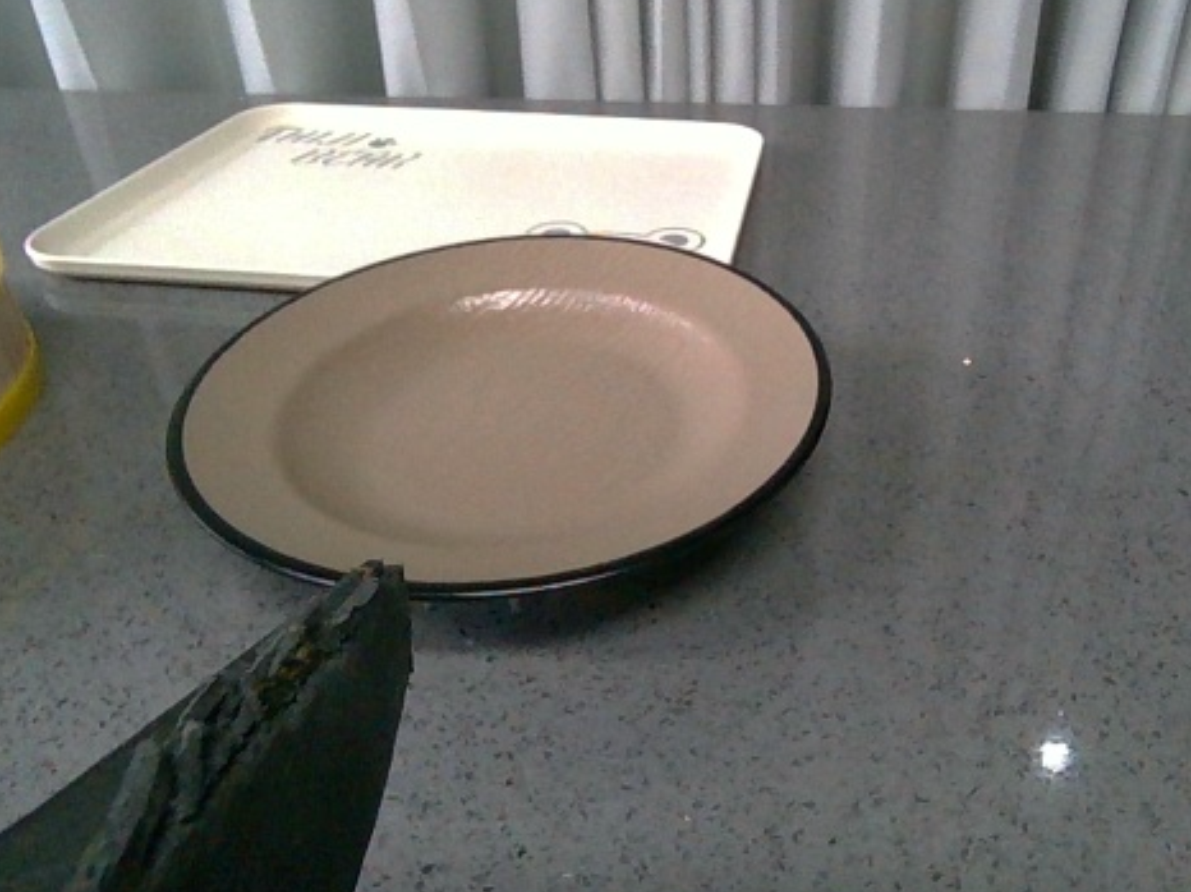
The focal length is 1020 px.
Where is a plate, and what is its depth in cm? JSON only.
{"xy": [507, 412], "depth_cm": 39.2}
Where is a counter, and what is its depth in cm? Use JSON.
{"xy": [1082, 509], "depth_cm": 37.0}
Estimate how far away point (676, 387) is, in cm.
39.6
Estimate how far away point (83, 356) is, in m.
0.455
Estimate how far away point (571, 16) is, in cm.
75.8
